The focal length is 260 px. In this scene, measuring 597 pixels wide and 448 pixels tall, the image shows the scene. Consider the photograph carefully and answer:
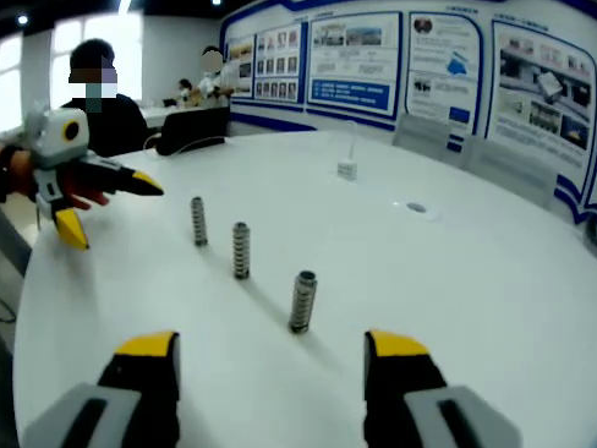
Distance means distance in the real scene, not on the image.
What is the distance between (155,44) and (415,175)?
15.463 feet

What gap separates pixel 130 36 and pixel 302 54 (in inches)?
118.22

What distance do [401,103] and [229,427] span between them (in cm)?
239.6

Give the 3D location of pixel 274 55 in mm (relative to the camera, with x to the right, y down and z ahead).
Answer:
(-278, -2295, 2964)

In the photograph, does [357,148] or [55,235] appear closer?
[55,235]

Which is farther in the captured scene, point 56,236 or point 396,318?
point 56,236

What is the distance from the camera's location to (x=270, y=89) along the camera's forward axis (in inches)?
127.20

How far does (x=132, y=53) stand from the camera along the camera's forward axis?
289.4 centimetres

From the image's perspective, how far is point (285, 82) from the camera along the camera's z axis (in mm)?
2984

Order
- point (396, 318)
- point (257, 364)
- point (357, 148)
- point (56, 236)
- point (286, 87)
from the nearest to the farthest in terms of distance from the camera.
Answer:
point (257, 364)
point (396, 318)
point (56, 236)
point (357, 148)
point (286, 87)

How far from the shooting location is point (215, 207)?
0.372 meters

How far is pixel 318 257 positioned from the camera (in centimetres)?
28.6

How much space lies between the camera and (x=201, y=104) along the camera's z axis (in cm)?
235.5

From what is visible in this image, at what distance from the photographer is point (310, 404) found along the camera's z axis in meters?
0.139

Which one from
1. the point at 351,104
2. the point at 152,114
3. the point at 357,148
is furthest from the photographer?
the point at 351,104

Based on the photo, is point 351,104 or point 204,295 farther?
point 351,104

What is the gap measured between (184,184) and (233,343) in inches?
14.19

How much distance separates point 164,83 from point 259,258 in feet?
15.518

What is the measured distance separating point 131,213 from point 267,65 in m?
3.583

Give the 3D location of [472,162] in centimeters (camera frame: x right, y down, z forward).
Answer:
(68.4, -22.7, 81.1)

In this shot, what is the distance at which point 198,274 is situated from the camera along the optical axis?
24.0cm

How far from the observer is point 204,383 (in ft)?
0.465

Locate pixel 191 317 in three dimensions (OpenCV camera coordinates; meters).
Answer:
(-0.088, 0.080, 0.192)
